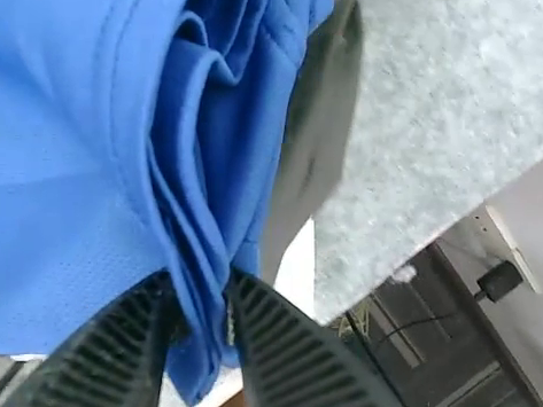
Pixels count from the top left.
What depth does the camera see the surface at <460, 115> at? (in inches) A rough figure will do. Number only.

10

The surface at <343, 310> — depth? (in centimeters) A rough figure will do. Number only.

27

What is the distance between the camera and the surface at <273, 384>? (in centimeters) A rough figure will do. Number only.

9

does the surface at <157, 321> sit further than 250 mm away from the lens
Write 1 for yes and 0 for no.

0

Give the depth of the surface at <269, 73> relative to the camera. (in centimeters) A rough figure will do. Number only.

17

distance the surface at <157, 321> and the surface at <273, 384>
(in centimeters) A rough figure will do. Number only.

3

